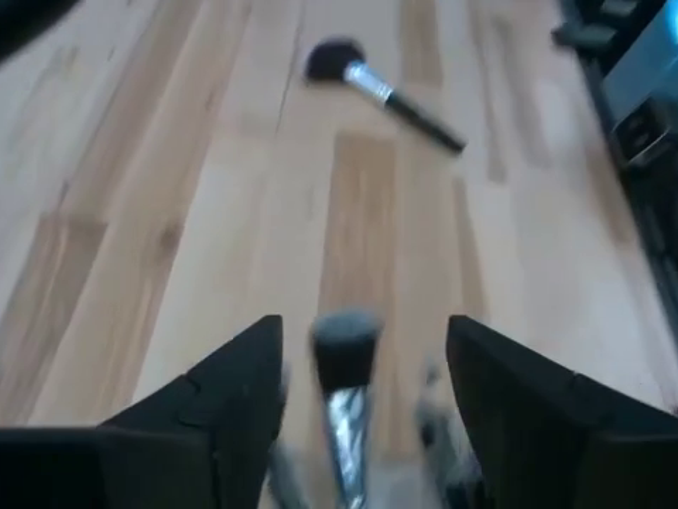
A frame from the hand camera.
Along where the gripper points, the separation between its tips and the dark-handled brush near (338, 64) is 31 centimeters.
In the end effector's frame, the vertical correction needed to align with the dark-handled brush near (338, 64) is 8 centimeters up.
